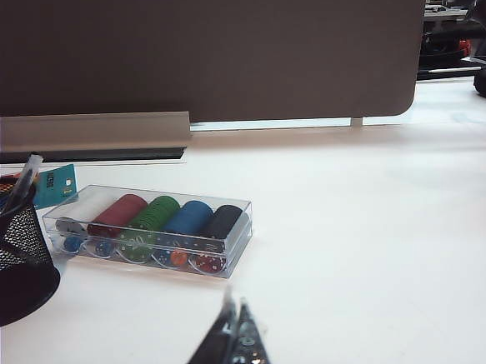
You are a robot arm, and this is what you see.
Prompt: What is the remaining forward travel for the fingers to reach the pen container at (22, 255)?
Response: The approach-axis offset between the TCP and the pen container at (22, 255) is 0.163 metres.

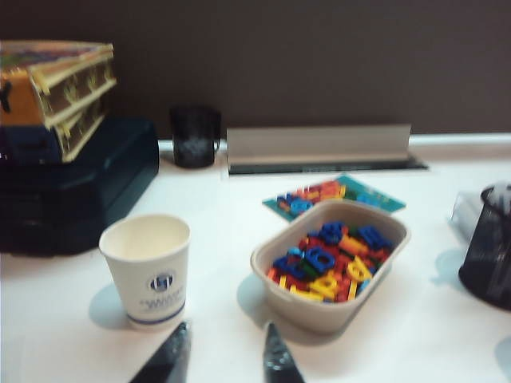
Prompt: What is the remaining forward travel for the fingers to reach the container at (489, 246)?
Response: The approach-axis offset between the TCP and the container at (489, 246) is 0.227 metres.

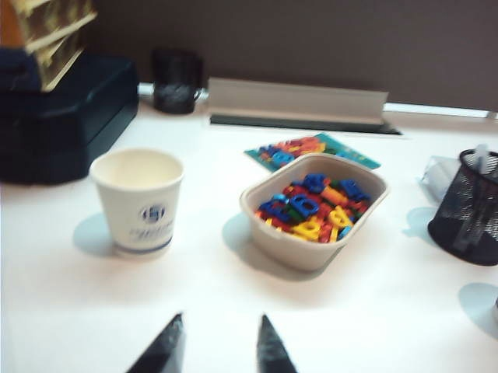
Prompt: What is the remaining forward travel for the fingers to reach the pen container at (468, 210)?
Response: The approach-axis offset between the TCP and the pen container at (468, 210) is 0.251 metres.

